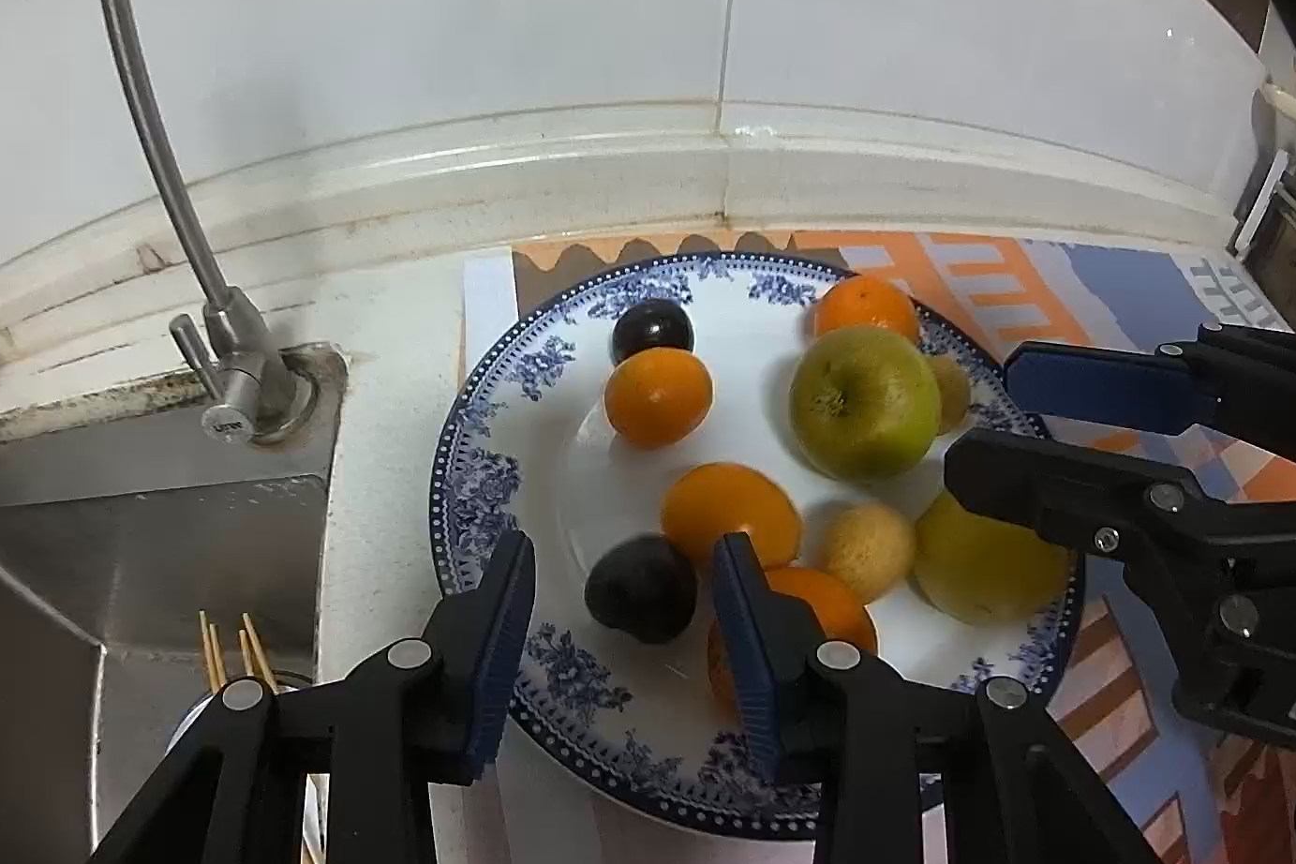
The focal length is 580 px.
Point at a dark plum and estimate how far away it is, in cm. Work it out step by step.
Pixel: (651, 330)
Edges: (612, 335), (689, 321)
Size in pixels = sqrt((689 - 612)^2 + (335 - 321)^2) = 78 px
Real size: about 2.8 cm
Distance from the camera = focal length * real size / size in pixels = 580 * 2.8 / 78 = 20.8 cm
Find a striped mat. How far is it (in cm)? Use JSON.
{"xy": [1099, 290], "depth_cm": 27.5}
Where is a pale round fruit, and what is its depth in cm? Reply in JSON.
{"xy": [867, 550], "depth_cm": 13.7}
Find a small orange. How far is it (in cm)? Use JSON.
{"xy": [659, 395], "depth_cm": 17.1}
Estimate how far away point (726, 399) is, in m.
0.201
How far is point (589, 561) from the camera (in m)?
0.157
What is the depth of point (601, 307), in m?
0.222
